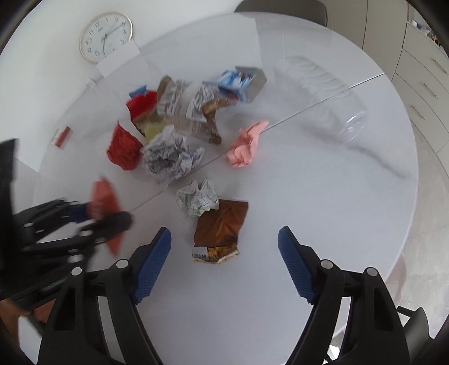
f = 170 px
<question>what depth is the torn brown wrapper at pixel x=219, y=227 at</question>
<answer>about 15 cm</answer>
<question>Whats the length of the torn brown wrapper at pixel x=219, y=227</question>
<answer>about 6 cm</answer>
